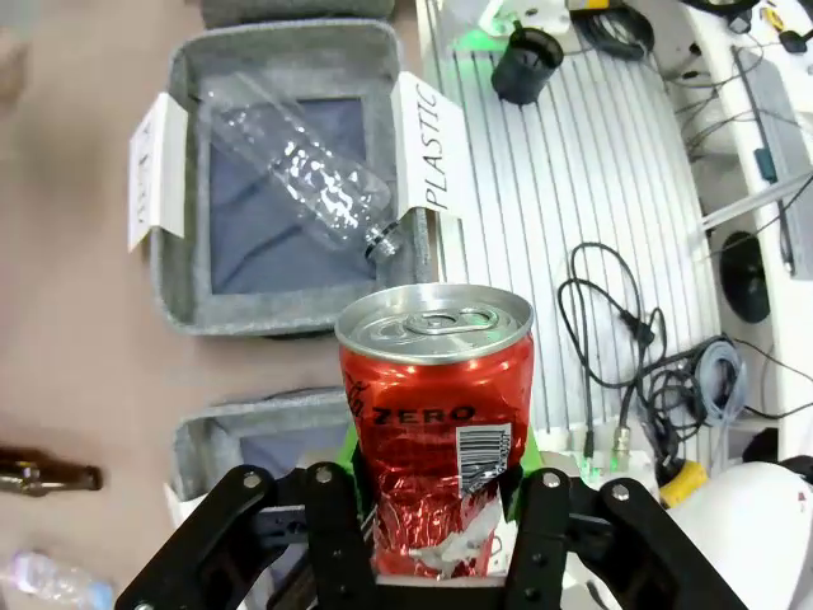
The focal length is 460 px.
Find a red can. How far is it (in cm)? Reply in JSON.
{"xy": [436, 355], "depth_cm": 10.2}
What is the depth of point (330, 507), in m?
0.097
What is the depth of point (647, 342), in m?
0.446
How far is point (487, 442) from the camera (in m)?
0.106
